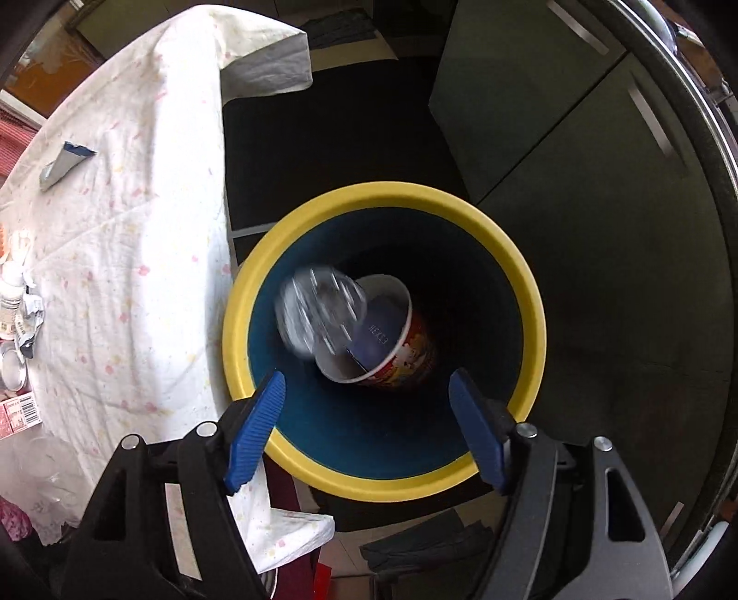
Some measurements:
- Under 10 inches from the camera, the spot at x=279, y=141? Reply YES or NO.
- NO.
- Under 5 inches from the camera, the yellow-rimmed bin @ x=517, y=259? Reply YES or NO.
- NO.
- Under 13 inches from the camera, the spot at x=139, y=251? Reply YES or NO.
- YES.
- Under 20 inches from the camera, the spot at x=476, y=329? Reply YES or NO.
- YES.
